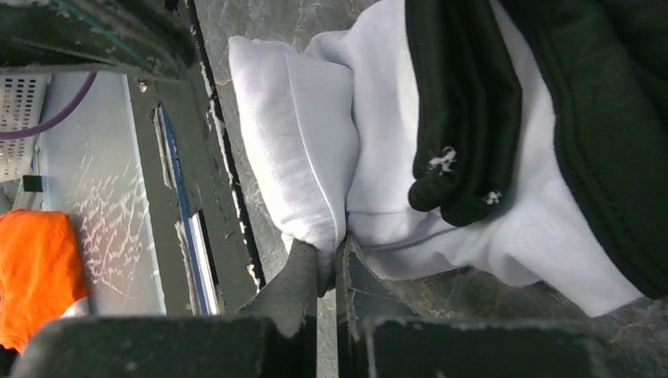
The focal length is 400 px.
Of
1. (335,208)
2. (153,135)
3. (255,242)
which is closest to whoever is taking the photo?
(335,208)

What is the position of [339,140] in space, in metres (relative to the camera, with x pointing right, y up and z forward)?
(0.002, 0.016, 0.138)

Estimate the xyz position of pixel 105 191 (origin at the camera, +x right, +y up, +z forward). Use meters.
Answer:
(-0.230, -0.003, 0.401)

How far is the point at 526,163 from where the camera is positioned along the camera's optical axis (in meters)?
0.099

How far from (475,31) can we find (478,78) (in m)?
0.013

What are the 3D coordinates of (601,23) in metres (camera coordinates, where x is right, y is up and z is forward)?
(0.064, 0.040, 0.096)

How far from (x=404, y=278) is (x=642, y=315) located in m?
0.066

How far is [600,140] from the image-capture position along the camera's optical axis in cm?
8.6

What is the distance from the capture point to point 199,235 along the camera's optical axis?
0.265 meters

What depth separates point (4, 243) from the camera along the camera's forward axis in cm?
46.1

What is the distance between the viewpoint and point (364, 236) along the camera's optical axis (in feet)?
0.444

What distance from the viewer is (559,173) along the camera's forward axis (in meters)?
0.091

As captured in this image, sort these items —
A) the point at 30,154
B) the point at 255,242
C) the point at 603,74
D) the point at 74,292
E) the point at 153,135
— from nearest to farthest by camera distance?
the point at 603,74
the point at 255,242
the point at 153,135
the point at 74,292
the point at 30,154

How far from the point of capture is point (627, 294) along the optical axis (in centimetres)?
8.3

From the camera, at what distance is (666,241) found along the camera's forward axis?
0.078 m

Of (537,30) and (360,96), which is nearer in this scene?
(537,30)

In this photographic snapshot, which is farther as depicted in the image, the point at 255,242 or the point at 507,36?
the point at 255,242

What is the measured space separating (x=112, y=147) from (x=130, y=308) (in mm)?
157

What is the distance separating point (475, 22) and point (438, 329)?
0.096 m

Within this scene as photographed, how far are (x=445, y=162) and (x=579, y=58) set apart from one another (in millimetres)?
41

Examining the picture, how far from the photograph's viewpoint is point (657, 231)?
0.078 meters

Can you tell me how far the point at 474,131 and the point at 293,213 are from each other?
6.2 cm

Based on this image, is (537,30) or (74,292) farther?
(74,292)
